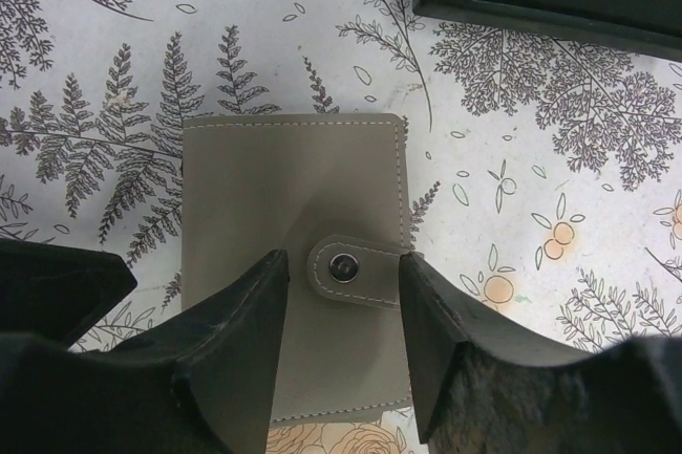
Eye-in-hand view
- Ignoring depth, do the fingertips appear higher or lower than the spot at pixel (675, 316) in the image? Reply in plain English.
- The fingertips are higher in the image.
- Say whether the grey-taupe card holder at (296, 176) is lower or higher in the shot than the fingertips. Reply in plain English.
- The grey-taupe card holder at (296, 176) is higher in the shot.
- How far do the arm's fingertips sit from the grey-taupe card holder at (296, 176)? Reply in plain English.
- I'd put it at 3.2 cm.
